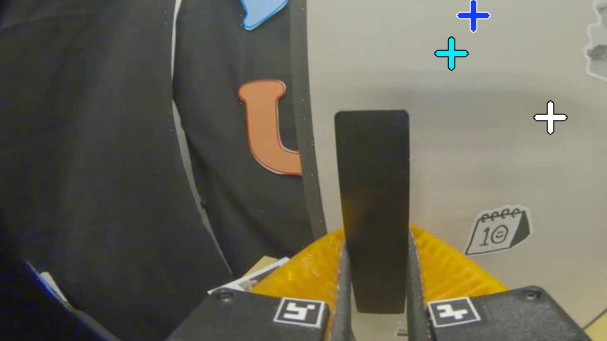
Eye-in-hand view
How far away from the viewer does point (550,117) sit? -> Roughly 10.2 cm.
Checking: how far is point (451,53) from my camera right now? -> Roughly 11.3 cm.
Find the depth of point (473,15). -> Roughly 10.0 cm.
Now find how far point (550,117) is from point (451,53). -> Roughly 7.3 cm.
